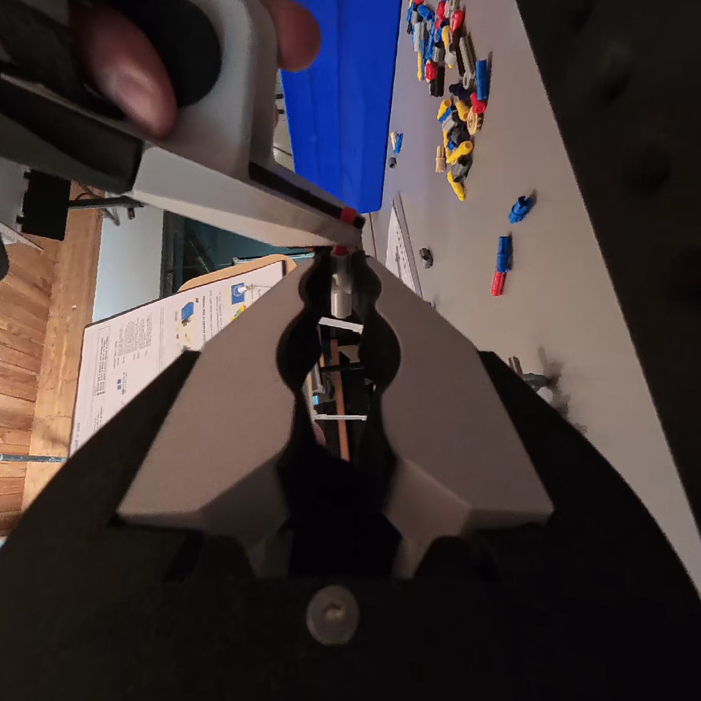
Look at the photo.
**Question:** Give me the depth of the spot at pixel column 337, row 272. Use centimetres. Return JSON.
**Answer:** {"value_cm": 12.9}

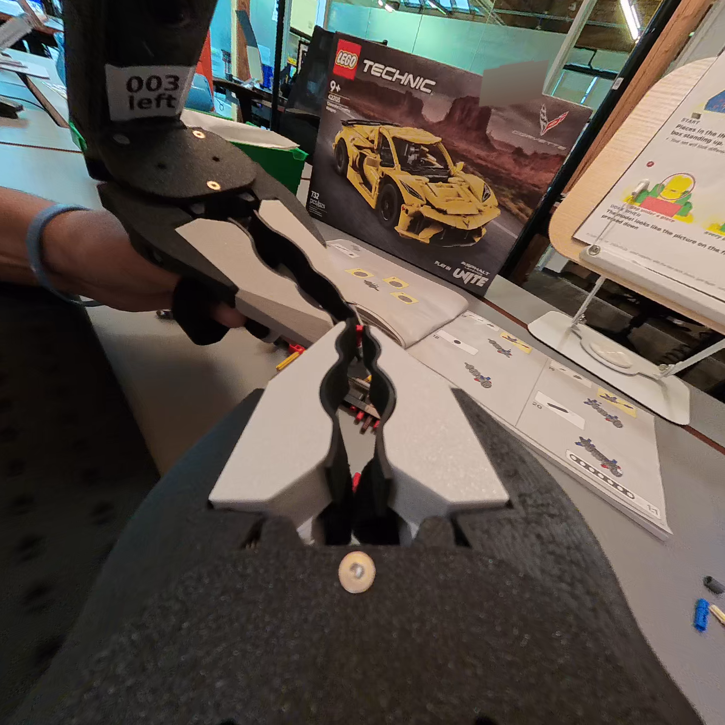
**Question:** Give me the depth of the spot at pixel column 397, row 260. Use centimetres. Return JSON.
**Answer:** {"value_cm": 55.4}

